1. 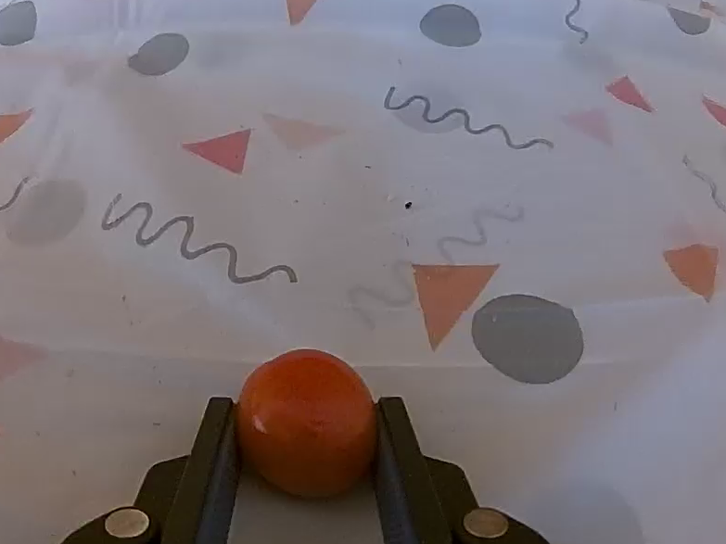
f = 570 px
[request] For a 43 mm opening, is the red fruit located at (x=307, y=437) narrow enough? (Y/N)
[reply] Y
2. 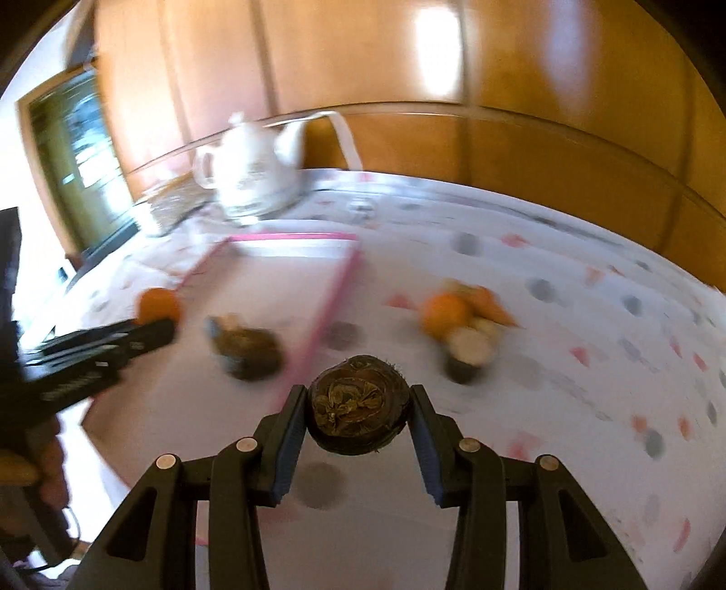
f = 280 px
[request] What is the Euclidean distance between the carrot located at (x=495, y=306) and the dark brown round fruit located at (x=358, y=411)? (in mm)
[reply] approx 158 mm
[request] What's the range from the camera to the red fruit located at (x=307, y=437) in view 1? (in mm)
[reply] Maybe 104 mm.
